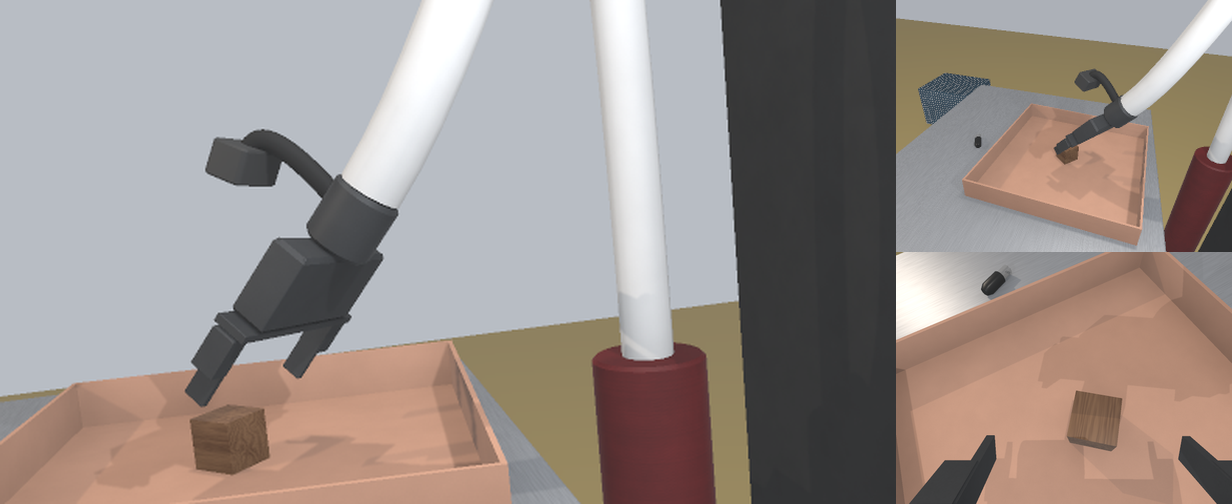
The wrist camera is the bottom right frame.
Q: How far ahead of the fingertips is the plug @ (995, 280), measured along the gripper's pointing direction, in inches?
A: 6.6 inches
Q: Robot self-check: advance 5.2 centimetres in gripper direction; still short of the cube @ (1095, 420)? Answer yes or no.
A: no
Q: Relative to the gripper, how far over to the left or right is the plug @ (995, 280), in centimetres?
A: left: 9.1 centimetres
